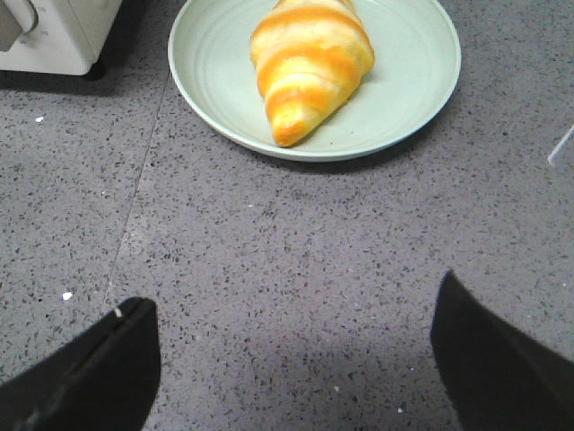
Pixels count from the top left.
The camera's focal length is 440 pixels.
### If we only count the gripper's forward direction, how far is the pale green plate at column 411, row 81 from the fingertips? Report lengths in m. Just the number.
0.224

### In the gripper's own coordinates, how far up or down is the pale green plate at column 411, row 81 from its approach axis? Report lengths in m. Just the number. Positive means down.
-0.043

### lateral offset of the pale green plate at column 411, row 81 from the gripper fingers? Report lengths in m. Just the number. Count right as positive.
+0.084

